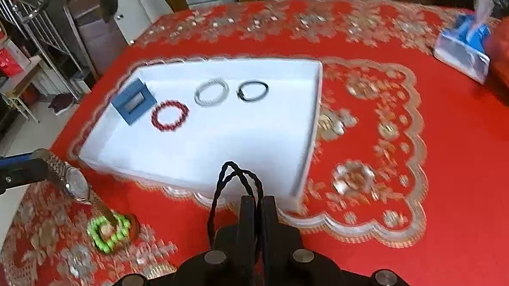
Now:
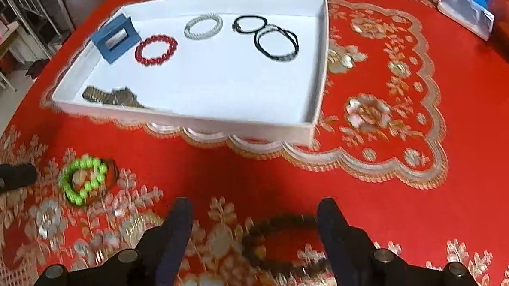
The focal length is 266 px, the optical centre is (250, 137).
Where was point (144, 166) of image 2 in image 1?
[161, 223]
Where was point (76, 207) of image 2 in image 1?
[104, 254]
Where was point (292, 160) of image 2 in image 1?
[283, 223]
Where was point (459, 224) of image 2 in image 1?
[432, 277]
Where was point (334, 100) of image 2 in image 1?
[324, 167]
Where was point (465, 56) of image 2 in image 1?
[458, 106]
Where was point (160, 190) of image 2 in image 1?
[174, 244]
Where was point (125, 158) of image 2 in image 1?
[144, 215]
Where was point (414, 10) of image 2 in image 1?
[410, 60]
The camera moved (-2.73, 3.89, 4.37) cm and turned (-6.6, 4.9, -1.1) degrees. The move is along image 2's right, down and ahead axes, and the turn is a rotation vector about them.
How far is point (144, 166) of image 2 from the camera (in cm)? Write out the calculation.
In image 1: (161, 223)
Lens distortion: too large to triangulate
Depth by eye ≈ 24.6 cm
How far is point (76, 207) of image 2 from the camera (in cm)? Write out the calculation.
In image 1: (104, 254)
Lens distortion: too large to triangulate
Depth by eye ≈ 23.0 cm
